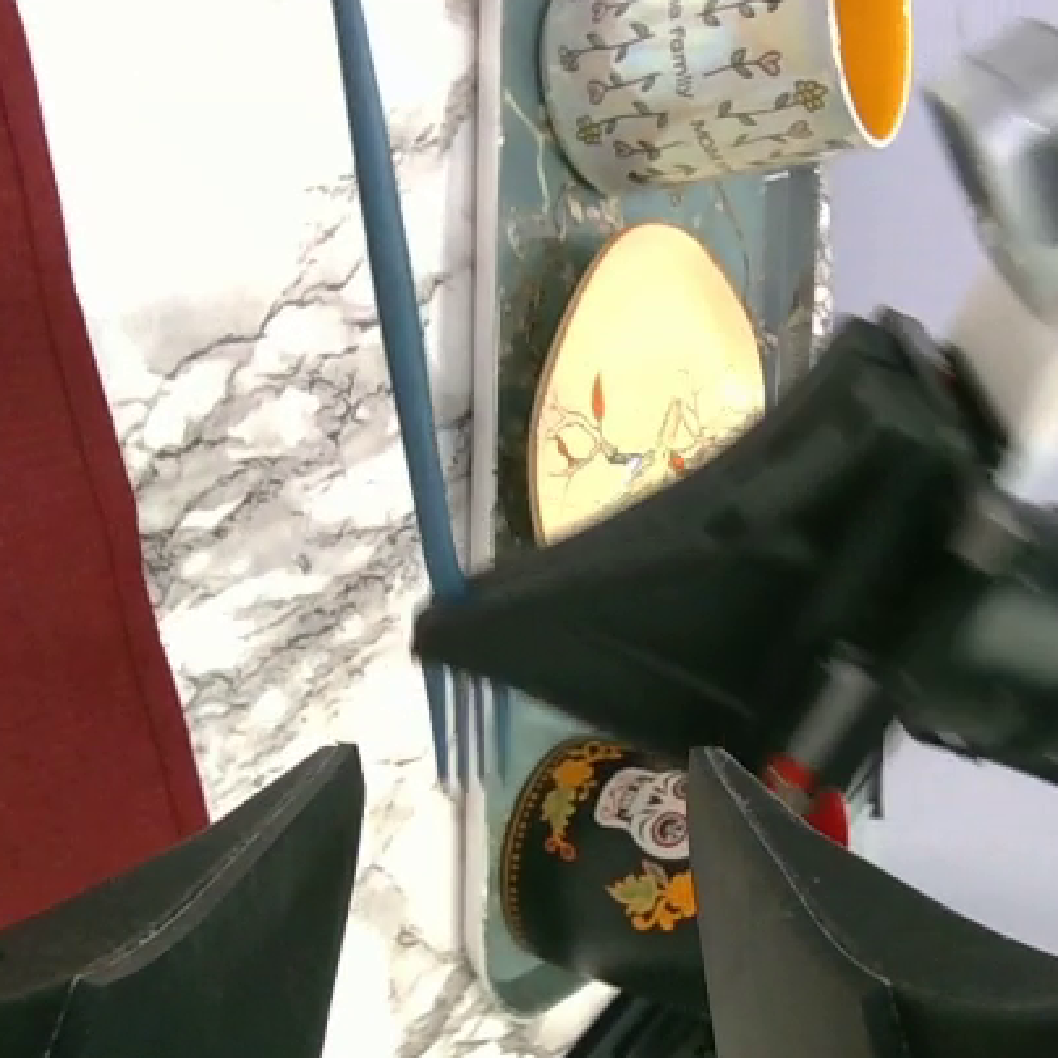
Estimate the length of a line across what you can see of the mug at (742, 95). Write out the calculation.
Real size ≈ 13.9 cm
Endpoints: (546, 95), (907, 95)
Apparent size = 907 − 546 = 361 px
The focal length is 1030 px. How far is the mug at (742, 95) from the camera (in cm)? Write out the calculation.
Depth = focal length × real size / apparent size = 1030 × 13.9 / 361 = 39.7 cm
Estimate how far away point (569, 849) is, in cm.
41.1
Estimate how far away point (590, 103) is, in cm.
38.6
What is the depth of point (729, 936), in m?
0.110
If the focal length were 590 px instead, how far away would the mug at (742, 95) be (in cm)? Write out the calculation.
Depth = focal length × real size / apparent size = 590 × 13.9 / 361 = 22.7 cm
